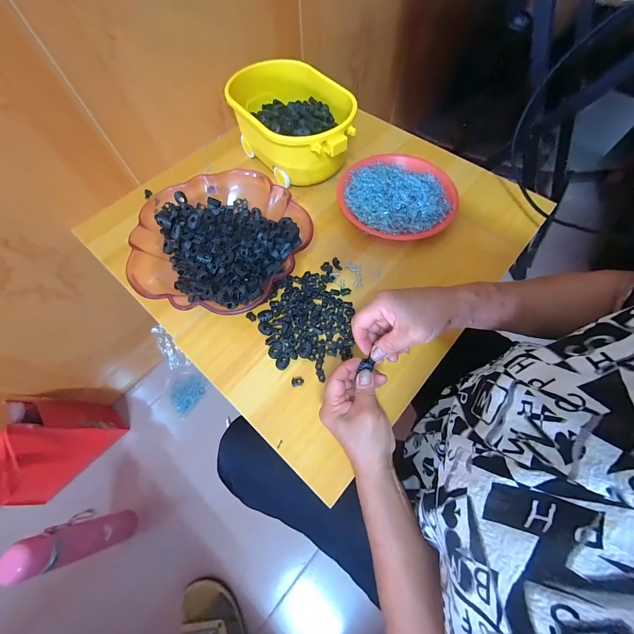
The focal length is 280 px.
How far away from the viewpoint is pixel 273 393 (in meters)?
0.360

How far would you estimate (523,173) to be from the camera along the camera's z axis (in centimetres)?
123.3

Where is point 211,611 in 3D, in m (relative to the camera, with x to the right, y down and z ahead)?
(-0.229, 0.638, 0.615)

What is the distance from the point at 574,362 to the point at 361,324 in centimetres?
17.4

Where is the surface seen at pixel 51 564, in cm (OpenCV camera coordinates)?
(-47.7, 44.5, 50.9)

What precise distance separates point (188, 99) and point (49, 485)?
0.939 metres

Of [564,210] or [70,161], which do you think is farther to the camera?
[564,210]

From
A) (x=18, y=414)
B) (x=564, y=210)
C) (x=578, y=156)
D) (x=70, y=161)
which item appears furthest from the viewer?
(x=564, y=210)

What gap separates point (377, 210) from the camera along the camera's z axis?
46.5cm

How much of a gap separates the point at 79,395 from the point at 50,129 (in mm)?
614

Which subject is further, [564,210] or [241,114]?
[564,210]

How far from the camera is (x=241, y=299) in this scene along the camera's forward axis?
1.225 ft

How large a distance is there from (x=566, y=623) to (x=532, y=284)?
27.2 cm

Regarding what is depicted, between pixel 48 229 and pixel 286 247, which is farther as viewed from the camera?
pixel 48 229

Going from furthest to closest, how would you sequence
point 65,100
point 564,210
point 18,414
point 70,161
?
1. point 564,210
2. point 18,414
3. point 70,161
4. point 65,100

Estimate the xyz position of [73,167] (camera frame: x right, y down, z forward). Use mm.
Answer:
(-377, -232, 439)

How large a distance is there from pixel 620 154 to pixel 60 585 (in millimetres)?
2481

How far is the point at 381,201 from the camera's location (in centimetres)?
47.2

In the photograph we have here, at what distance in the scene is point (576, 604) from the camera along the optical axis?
139 mm

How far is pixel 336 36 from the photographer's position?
784 mm

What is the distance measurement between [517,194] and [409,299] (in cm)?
40.1

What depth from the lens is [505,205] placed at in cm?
50.2

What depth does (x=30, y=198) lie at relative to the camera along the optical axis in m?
0.427
